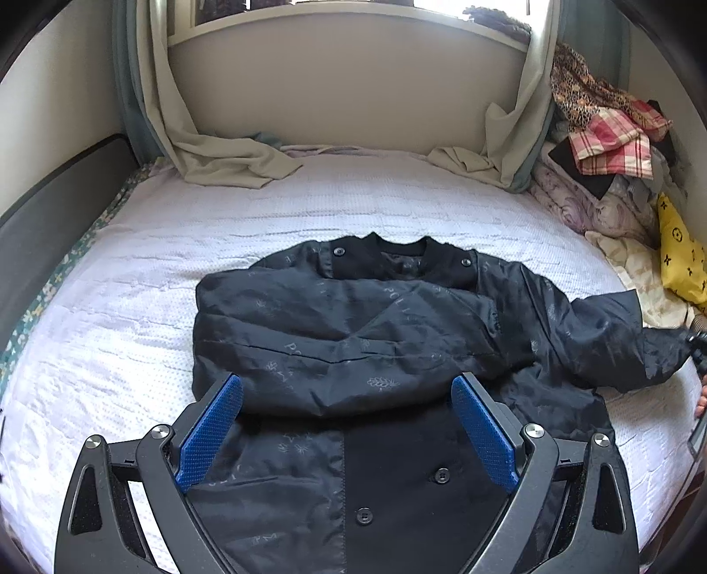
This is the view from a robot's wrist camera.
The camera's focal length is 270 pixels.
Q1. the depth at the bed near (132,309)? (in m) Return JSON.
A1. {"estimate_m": 0.343}

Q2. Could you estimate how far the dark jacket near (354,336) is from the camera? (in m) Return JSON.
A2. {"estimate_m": 0.288}

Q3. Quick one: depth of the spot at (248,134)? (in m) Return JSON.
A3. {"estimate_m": 0.746}

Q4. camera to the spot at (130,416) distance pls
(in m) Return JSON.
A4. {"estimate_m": 0.221}

